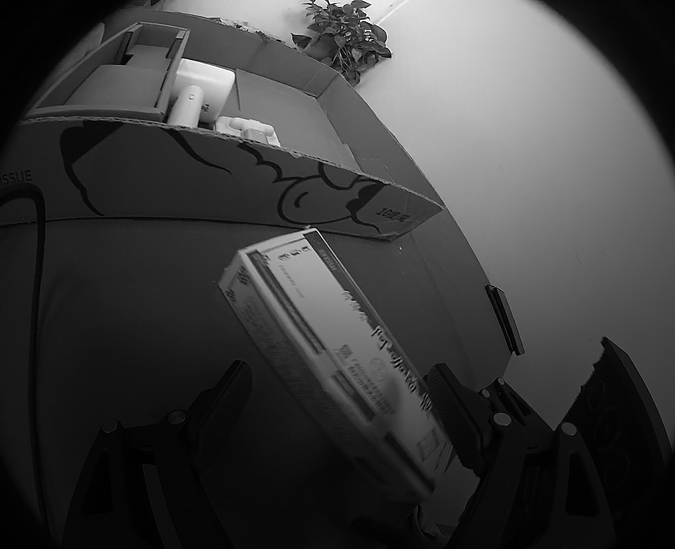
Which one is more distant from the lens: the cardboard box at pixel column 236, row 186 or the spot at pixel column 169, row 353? The cardboard box at pixel column 236, row 186.
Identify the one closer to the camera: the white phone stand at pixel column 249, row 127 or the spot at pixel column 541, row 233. The white phone stand at pixel column 249, row 127.
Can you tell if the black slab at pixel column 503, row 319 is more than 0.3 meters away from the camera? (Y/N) Y.
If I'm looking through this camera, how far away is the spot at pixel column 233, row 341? Around 0.130 meters.
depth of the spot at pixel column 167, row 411 Around 0.090 meters.
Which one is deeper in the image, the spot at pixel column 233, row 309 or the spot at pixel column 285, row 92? The spot at pixel column 285, row 92.
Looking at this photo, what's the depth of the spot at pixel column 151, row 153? Around 0.081 meters.
